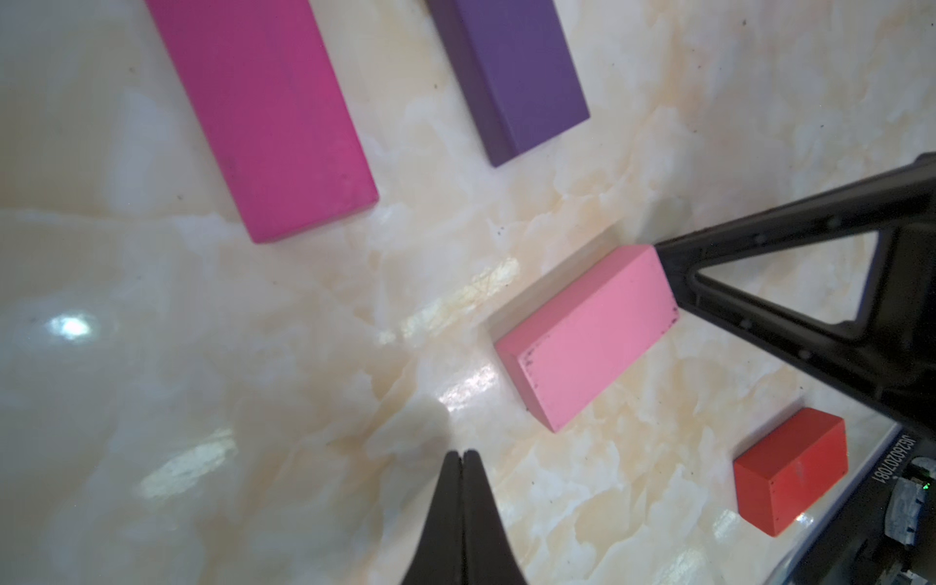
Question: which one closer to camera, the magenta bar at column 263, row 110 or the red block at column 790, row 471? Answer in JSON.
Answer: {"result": "magenta bar"}

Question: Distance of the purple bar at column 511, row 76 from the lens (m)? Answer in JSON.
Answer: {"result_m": 0.086}

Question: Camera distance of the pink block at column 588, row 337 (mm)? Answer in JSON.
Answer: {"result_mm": 97}

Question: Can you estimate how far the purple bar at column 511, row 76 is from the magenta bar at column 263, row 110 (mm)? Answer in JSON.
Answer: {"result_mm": 59}

